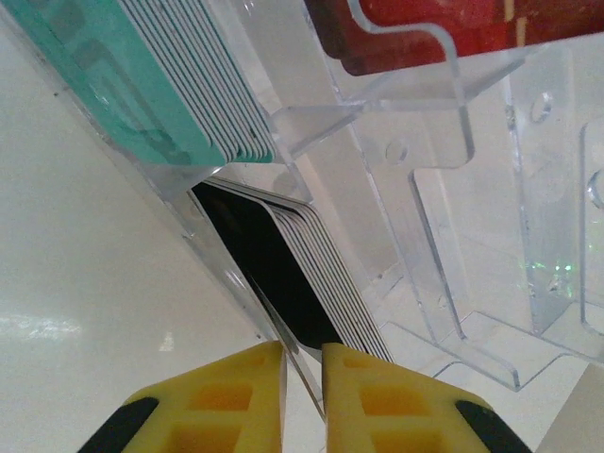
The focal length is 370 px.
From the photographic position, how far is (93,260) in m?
0.113

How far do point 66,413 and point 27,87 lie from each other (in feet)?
0.346

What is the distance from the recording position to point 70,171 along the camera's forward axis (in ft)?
0.336

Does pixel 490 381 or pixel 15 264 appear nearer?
pixel 15 264

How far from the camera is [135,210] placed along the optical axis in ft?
0.373

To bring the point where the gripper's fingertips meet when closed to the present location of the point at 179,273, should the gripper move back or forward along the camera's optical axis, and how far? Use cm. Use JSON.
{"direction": "forward", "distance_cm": 3.4}

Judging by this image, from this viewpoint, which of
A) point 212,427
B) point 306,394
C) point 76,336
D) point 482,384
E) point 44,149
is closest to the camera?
point 212,427

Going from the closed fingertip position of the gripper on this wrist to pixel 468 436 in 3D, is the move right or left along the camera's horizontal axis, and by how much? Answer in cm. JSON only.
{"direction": "right", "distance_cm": 2.3}

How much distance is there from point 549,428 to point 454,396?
451 mm

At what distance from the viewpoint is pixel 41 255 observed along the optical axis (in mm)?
106

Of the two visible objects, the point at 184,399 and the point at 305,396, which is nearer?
the point at 184,399

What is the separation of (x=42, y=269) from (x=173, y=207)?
0.041m

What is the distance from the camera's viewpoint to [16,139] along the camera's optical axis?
9.4cm

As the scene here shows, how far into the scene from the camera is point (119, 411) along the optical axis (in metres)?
0.060

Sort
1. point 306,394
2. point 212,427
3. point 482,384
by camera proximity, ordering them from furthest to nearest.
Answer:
point 482,384 → point 306,394 → point 212,427

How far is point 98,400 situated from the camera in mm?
130

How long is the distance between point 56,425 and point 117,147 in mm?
98

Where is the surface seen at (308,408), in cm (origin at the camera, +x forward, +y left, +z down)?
(18.3, -0.4, 9.0)

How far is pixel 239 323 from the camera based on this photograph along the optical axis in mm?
148

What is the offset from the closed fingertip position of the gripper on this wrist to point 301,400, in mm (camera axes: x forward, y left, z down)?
(85, 1, 51)

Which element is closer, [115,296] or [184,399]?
[184,399]

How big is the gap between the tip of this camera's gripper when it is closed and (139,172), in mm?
72

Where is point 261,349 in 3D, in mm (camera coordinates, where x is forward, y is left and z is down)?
(84, 9, 28)

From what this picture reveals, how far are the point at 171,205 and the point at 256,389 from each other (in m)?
0.071

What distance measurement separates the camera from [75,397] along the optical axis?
12.5 centimetres

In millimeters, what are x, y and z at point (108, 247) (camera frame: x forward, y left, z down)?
(114, 59, 7)
